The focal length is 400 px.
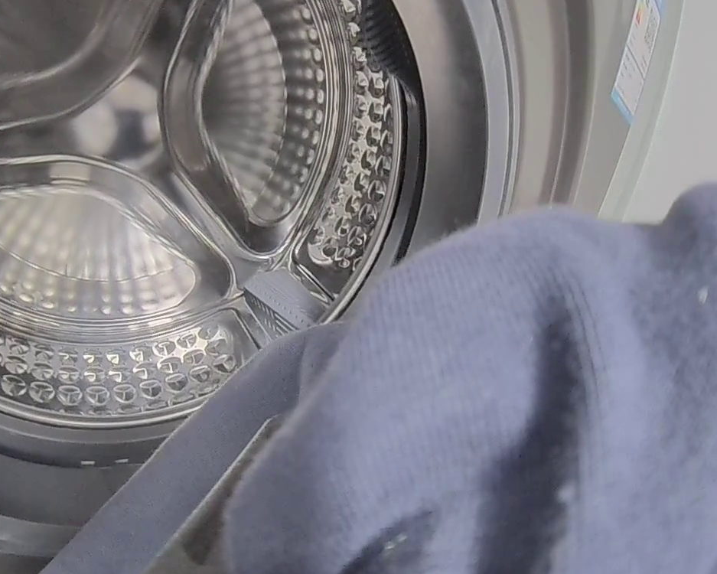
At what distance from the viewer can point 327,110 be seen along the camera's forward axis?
42.3 cm

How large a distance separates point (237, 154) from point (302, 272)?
0.163 metres

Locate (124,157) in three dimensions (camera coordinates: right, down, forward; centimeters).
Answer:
(-22.3, -11.7, 32.4)

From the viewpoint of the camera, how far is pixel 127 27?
0.855 feet

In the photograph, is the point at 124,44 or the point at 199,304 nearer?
the point at 124,44

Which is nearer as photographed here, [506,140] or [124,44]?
[506,140]

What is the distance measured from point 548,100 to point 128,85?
332 mm

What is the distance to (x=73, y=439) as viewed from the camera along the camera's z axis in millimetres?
196

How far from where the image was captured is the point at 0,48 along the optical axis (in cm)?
21.3

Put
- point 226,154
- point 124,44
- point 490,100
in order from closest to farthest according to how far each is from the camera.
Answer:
point 490,100 → point 124,44 → point 226,154

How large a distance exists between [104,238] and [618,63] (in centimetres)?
47.2

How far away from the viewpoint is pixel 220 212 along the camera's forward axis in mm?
422

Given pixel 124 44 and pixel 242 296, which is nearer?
pixel 124 44

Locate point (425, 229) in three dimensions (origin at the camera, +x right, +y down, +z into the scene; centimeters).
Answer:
(3.9, -3.3, 23.1)

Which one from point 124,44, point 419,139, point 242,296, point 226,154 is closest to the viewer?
point 419,139

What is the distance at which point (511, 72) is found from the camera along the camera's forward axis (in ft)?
0.505

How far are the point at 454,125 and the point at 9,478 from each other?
0.916ft

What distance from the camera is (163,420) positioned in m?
0.243

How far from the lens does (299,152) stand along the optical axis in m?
0.450

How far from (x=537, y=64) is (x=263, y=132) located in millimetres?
324

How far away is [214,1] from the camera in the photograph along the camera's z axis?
0.971 feet

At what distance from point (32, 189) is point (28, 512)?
29.5 cm

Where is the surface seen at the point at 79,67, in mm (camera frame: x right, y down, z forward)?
(-239, -180, 255)
